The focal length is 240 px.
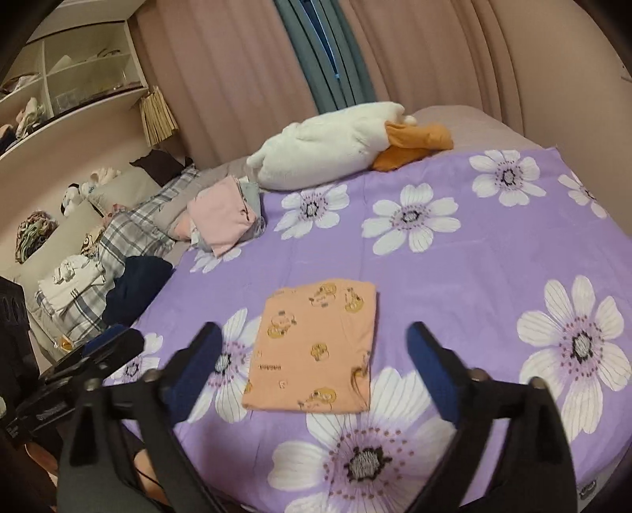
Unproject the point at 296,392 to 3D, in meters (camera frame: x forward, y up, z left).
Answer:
(0.297, -0.185, 0.027)

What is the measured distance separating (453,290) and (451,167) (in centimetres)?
38.7

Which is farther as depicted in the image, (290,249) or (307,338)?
(290,249)

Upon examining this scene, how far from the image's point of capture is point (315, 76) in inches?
43.04

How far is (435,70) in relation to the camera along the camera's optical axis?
2.965 ft

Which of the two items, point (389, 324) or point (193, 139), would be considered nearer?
point (389, 324)

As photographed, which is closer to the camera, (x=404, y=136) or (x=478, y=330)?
(x=478, y=330)

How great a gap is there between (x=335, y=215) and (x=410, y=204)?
208 mm

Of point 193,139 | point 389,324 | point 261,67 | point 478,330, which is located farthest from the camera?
point 193,139

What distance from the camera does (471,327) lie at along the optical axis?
28.0cm

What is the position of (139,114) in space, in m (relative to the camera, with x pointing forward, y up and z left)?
(1.244, 1.108, 1.372)

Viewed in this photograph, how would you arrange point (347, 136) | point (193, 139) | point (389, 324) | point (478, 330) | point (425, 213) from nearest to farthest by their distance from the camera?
1. point (478, 330)
2. point (389, 324)
3. point (425, 213)
4. point (347, 136)
5. point (193, 139)

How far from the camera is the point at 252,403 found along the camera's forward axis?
11.69 inches

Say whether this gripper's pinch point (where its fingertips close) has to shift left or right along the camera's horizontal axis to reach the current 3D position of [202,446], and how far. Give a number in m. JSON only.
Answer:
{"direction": "left", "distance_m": 0.175}

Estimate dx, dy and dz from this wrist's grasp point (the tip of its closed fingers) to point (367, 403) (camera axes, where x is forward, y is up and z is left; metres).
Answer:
(0.125, -0.142, -0.061)

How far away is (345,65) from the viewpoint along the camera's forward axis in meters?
1.010

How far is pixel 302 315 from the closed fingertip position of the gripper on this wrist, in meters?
0.259

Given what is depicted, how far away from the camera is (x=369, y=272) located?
447 millimetres

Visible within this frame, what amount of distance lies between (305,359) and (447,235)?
1.185ft

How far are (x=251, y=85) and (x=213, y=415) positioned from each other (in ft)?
5.320

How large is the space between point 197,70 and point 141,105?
0.520m

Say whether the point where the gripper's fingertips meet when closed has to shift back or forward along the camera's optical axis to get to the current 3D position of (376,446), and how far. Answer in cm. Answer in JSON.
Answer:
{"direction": "forward", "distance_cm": 7.9}

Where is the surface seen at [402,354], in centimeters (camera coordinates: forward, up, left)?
(29.5, -13.0, -11.5)

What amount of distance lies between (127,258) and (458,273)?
1.047 meters

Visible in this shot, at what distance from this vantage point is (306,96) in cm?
119.6

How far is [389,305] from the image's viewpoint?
1.213 feet

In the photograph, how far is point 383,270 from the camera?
1.437 feet
